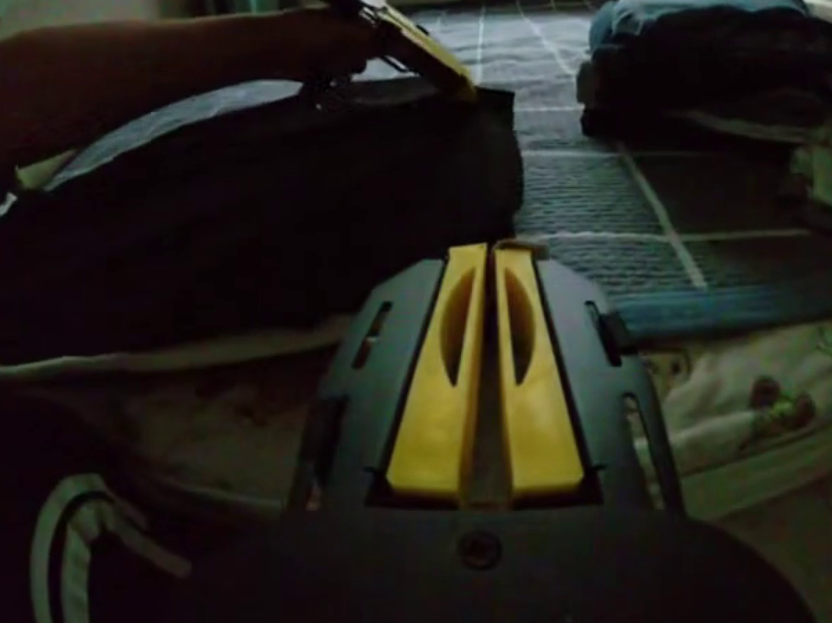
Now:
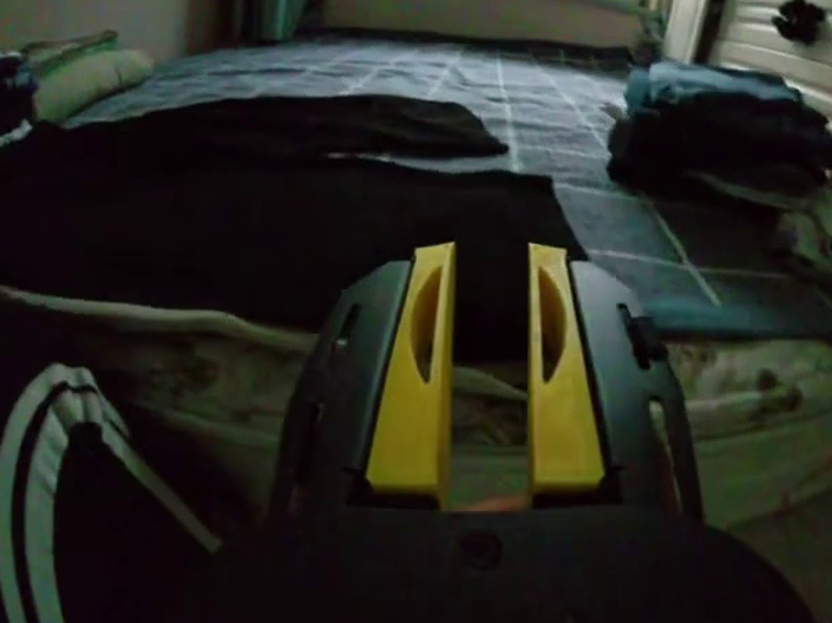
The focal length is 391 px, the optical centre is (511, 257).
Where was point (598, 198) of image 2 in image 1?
[568, 161]
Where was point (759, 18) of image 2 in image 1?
out of view
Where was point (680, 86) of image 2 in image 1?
[644, 12]
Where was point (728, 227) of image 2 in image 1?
[729, 174]
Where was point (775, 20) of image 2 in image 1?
out of view
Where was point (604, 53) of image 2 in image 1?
out of view
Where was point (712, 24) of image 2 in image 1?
out of view
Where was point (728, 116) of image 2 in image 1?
[708, 39]
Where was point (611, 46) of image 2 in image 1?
out of view
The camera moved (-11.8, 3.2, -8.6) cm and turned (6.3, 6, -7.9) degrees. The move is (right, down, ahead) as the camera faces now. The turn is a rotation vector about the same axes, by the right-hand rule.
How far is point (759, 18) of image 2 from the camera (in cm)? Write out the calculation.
Same point in image 1: out of view, so can't triangulate
Depth ≈ 143.3 cm
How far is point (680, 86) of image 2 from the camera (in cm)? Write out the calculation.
Same point in image 1: (644, 12)
Lens distortion: too large to triangulate
Depth ≈ 60.7 cm
